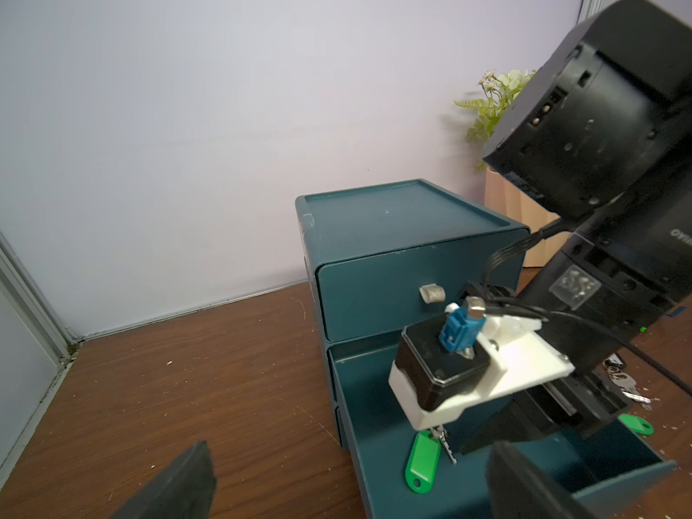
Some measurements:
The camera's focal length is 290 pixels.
Q: Give me the depth of point column 256, row 27.
A: 84.8cm
B: 48.7cm
A: B
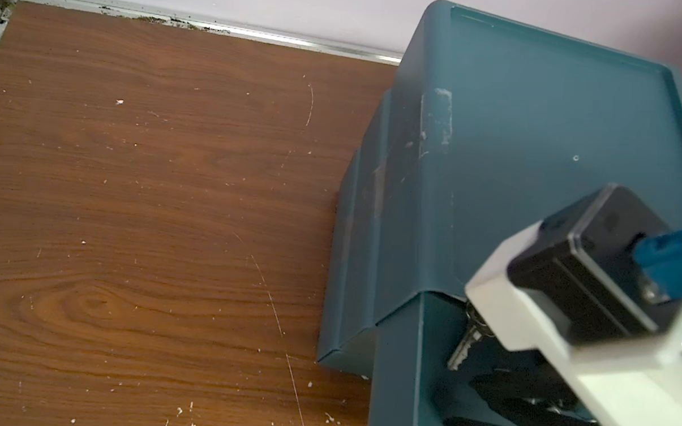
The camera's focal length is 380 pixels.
Q: Give me the depth of point column 27, row 34.
A: 88.2cm
B: 176.5cm
C: 44.1cm
A: C
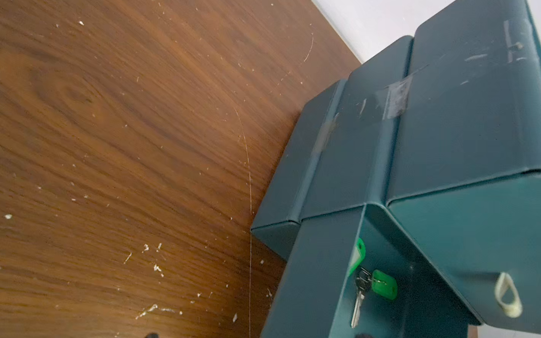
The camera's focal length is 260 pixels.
Q: Give me the depth of point column 205, row 320.
A: 5.5cm
B: 22.0cm
C: 11.0cm
D: 2.7cm
A: B
